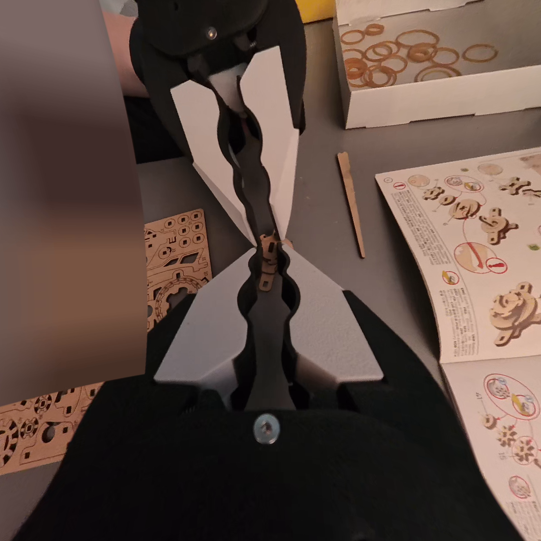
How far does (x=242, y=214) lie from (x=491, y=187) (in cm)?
18.2

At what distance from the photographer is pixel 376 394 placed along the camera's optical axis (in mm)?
60

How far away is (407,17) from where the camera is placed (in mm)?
269

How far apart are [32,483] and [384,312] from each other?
9.79 inches

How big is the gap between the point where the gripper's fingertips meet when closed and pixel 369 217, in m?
0.089

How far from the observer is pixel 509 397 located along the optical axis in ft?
0.405

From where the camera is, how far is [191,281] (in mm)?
179

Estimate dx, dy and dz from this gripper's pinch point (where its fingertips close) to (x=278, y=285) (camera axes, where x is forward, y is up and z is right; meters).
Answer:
(0.017, -0.024, 0.007)

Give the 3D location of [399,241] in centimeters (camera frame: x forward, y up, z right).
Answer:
(16.8, 2.2, 9.6)

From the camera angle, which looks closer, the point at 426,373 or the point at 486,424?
the point at 426,373

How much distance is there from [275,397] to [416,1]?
0.439 metres

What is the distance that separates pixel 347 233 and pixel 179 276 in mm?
138

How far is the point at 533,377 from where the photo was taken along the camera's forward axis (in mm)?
125

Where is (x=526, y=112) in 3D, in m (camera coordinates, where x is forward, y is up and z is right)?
(0.194, 0.136, 0.220)

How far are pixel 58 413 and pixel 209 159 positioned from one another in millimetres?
197

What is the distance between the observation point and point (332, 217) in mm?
185

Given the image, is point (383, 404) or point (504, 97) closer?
point (383, 404)

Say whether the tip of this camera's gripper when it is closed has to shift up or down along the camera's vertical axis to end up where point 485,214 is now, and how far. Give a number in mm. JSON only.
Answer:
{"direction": "up", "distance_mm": 25}

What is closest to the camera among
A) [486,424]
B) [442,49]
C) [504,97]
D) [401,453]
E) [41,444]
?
[401,453]

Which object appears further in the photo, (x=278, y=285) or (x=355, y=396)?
(x=278, y=285)

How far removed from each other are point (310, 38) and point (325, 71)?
0.238 ft

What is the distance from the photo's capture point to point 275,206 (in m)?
0.139

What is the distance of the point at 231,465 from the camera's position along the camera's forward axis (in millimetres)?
45

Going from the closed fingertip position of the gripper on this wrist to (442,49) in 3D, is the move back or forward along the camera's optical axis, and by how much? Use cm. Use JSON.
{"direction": "forward", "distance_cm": 8.4}

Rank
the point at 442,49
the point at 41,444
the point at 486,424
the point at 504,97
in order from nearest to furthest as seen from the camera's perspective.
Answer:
the point at 486,424 < the point at 41,444 < the point at 504,97 < the point at 442,49

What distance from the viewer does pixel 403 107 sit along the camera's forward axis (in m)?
0.196

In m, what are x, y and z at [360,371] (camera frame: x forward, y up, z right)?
(0.066, -0.029, 0.026)
